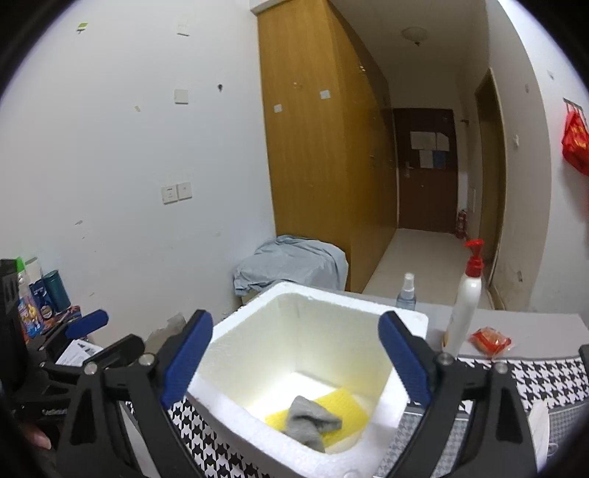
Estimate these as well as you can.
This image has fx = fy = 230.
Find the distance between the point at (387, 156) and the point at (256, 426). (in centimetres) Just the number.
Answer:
293.4
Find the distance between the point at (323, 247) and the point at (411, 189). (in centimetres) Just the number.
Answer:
270.6
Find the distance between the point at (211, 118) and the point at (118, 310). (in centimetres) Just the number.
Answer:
113.5
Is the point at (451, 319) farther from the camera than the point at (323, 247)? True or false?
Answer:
False.
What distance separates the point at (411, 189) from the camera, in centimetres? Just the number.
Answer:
327.8
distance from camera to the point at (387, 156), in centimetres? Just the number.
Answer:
247.5
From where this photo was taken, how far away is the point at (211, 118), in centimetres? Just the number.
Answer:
108.3
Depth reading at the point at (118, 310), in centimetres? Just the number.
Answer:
77.5
